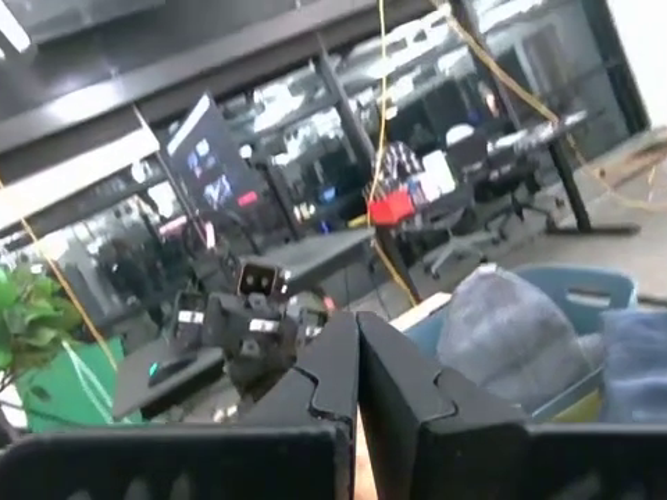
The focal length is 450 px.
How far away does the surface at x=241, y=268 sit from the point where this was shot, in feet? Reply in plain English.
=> It's about 1.8ft away.
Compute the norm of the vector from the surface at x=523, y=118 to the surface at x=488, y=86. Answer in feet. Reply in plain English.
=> Approximately 1.5ft.
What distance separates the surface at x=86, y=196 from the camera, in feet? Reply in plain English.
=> The depth is 11.3ft.
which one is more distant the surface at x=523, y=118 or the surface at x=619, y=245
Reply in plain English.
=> The surface at x=523, y=118, it's more distant.
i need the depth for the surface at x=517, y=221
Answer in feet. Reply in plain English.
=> It's roughly 13.7ft from the lens.
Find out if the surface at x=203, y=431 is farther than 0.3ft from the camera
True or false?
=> false
